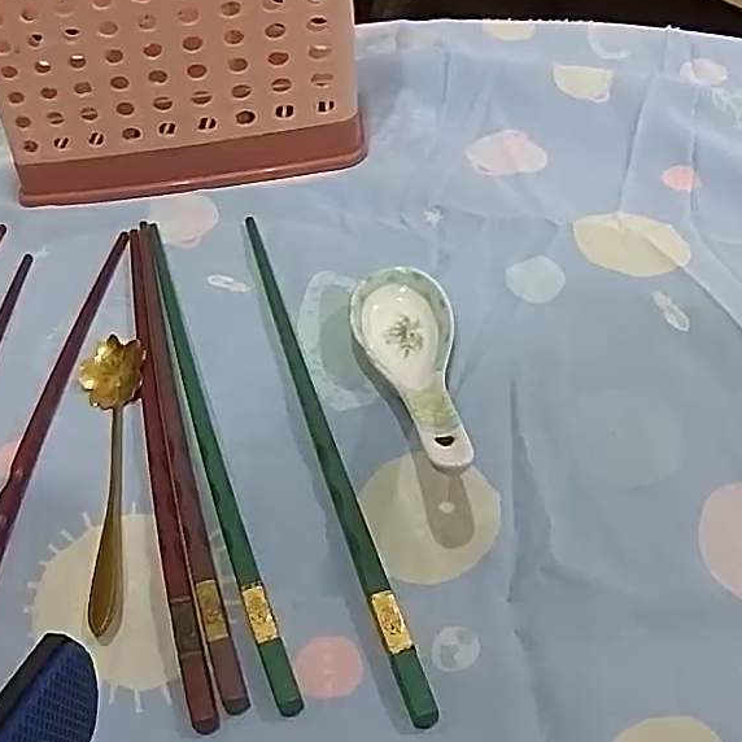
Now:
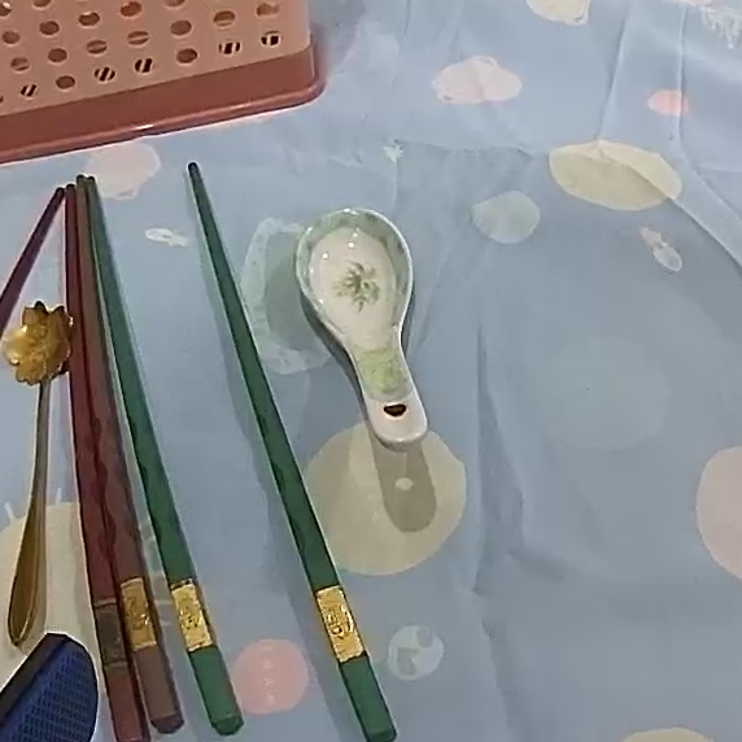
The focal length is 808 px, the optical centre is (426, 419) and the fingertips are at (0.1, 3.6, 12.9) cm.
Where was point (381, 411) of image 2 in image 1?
[432, 440]
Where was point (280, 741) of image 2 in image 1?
[337, 722]
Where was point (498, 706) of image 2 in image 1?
[529, 698]
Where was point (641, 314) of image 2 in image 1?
[654, 368]
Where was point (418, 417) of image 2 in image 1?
[465, 447]
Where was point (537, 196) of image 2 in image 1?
[563, 262]
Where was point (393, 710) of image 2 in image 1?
[437, 696]
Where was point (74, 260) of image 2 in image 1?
[141, 298]
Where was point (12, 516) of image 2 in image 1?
[89, 524]
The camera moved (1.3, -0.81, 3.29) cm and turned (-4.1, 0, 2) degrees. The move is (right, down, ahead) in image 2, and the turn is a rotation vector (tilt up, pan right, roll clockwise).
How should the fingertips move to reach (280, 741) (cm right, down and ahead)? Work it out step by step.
Same point in image 1: (337, 722)
Lens distortion: large, but it mostly cancels out here
Without the rotation = (337, 722) rotated by (4.1, 0, -2) degrees = (349, 660)
Shift in y = 660 - 741 = -81 px
Pixels from centre = 660 - 419 = 241 px
Depth = (focal length * move down - pixels from centre * move ahead) / shift = (808 * (-0.81) - 241 * 3.29) / (-81) = (-654.48 - 792.89) / (-81) = -1447.37 / (-81) = 17.9 cm
Right of the camera ≈ -3.5 cm
Down from the camera ≈ 7.6 cm
Offset = (right, down, depth) - fingertips = (-3.5, 7.6, 17.9) - (0.1, 3.6, 12.9) = (-3.6, 4.0, 5.0) cm
Is that point where the fingertips would close? no
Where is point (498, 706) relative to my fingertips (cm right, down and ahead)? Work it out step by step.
Same point in image 1: (529, 698)
Lens distortion: small
Without the rotation = (529, 698) rotated by (4.1, 0, -2) degrees = (535, 631)
Shift in y = 631 - 706 = -75 px
Pixels from centre = 631 - 419 = 212 px
Depth = (focal length * move down - pixels from centre * move ahead) / shift = (808 * (-0.81) - 212 * 3.29) / (-75) = (-654.48 - 697.48) / (-75) = -1351.96 / (-75) = 18.0 cm
Right of the camera ≈ 1.7 cm
Down from the camera ≈ 6.7 cm
Offset = (right, down, depth) - fingertips = (1.7, 6.7, 18.0) - (0.1, 3.6, 12.9) = (1.6, 3.1, 5.1) cm
Is that point where the fingertips would close? no
